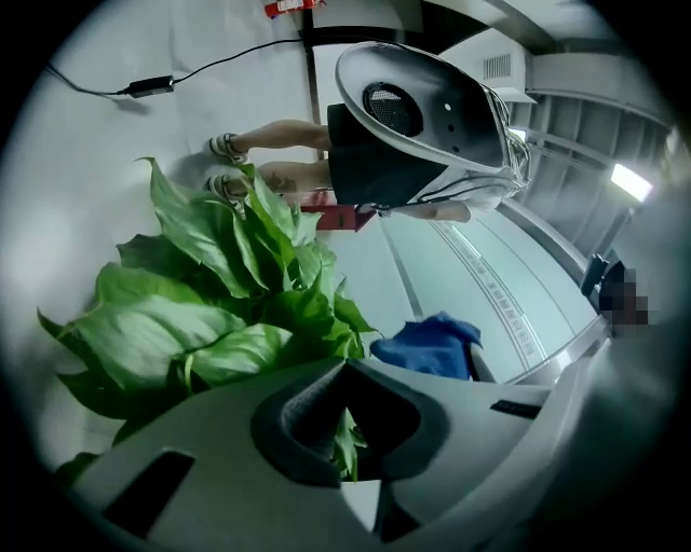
distance from camera to the surface at (388, 293)?
A. 32.1 inches
B. 15.9 inches
=> A.
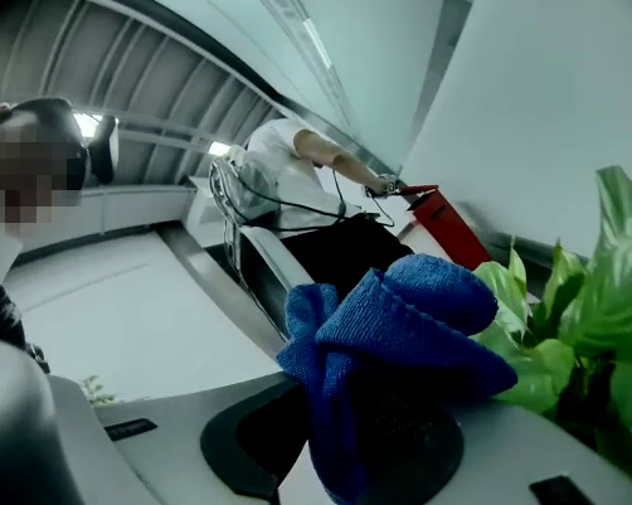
distance from camera to the bunched blue cloth seen at (399, 316)?
A. 1.6 inches
B. 2.8 inches
=> B.
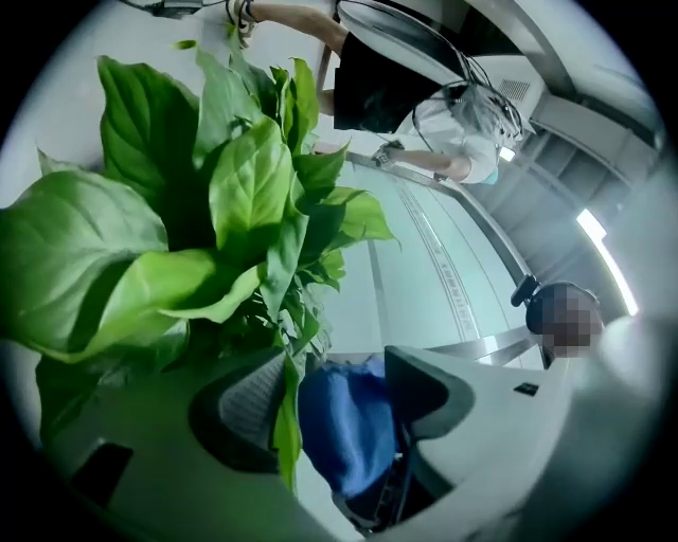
distance from camera to the surface at (359, 271)?
A. 30.6 inches
B. 15.5 inches
=> A.
